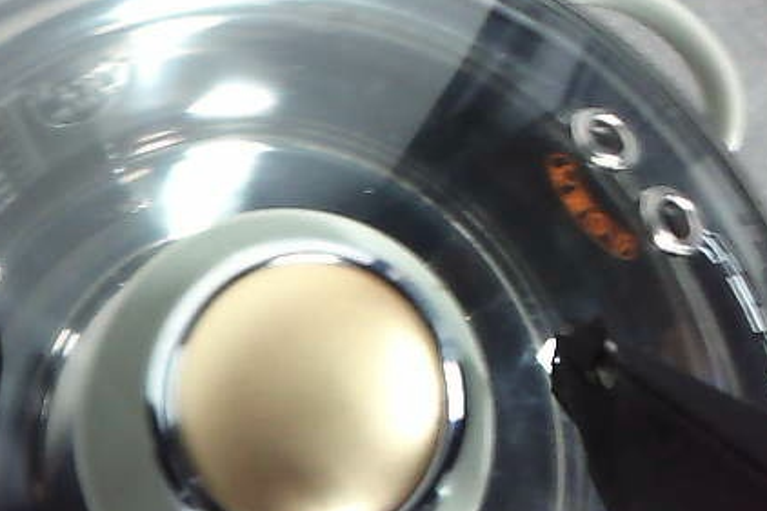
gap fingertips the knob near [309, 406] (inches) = 0.6
